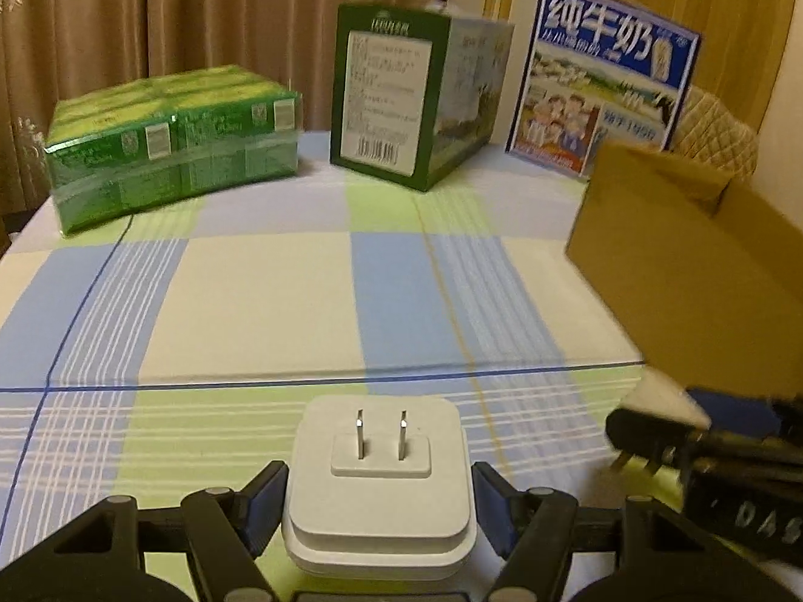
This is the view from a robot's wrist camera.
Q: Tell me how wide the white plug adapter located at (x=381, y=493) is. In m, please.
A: ~0.054m
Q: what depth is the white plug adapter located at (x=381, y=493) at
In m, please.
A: ~0.126m
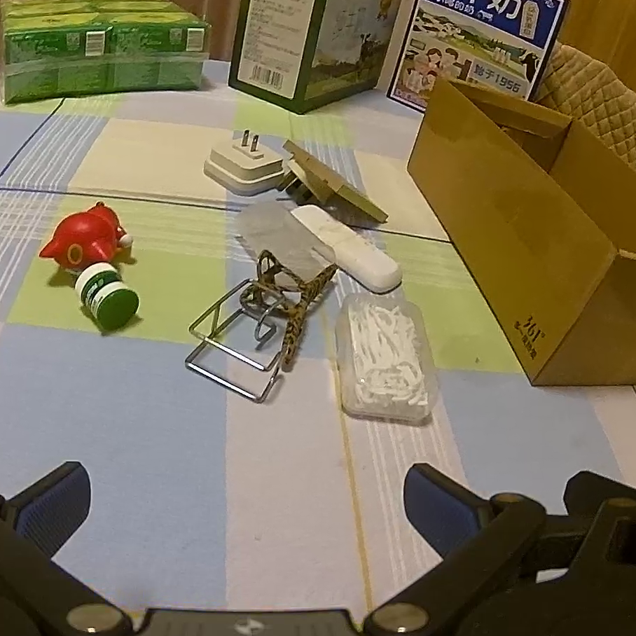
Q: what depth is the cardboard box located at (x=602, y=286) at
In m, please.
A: ~0.289m
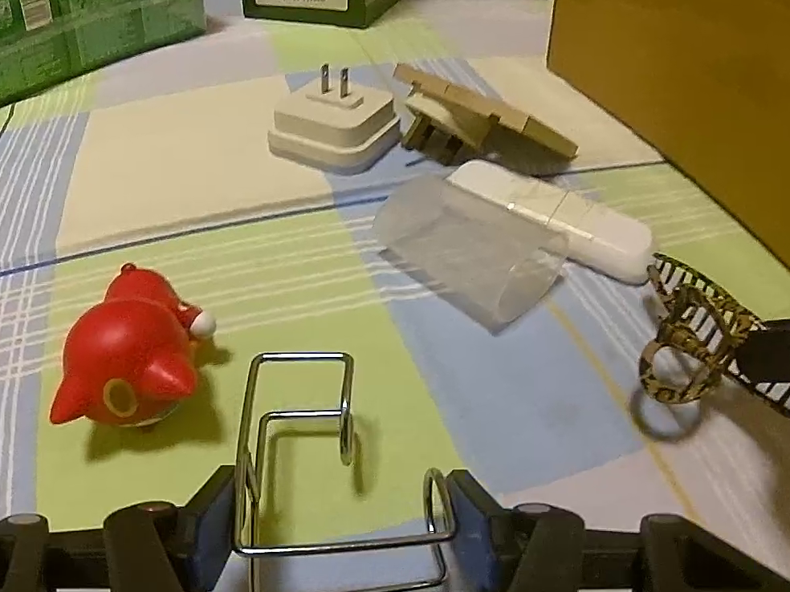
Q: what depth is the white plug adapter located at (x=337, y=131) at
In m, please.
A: ~0.306m
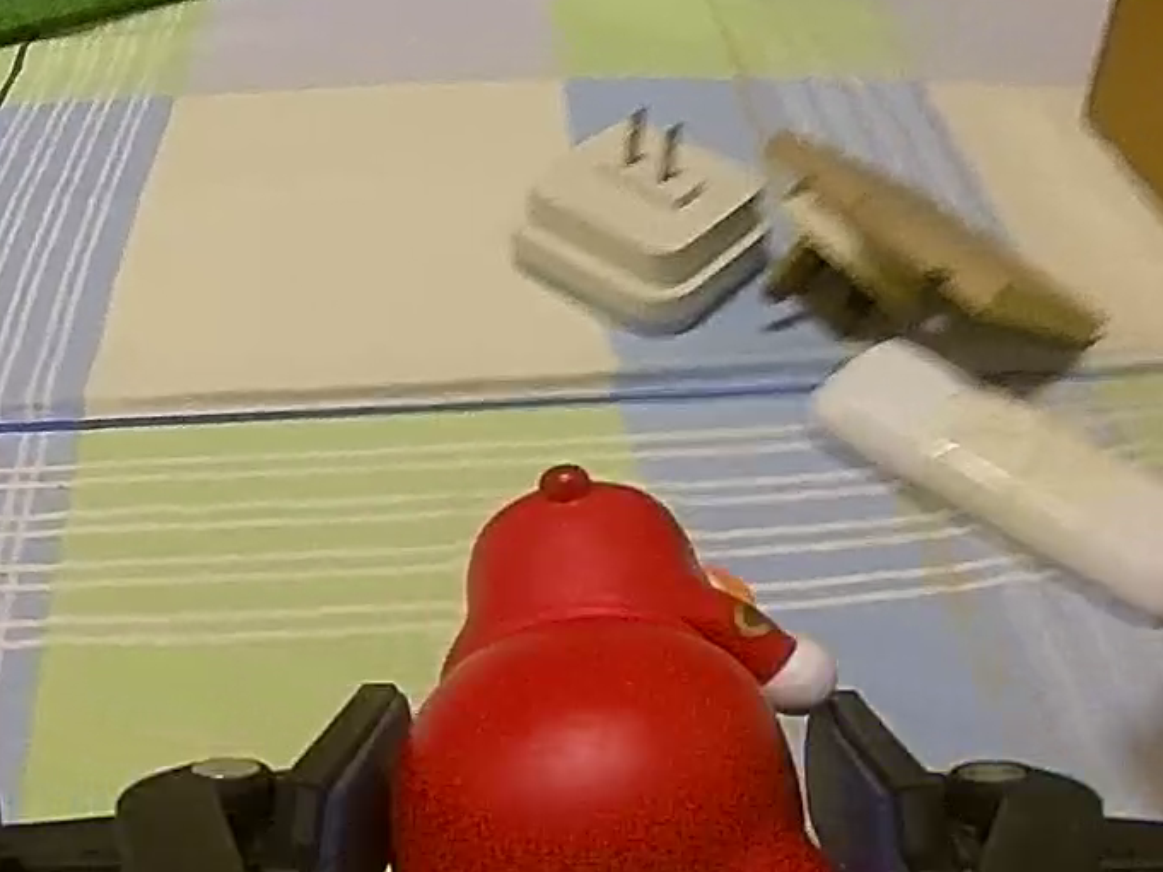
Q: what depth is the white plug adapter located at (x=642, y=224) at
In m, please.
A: ~0.360m
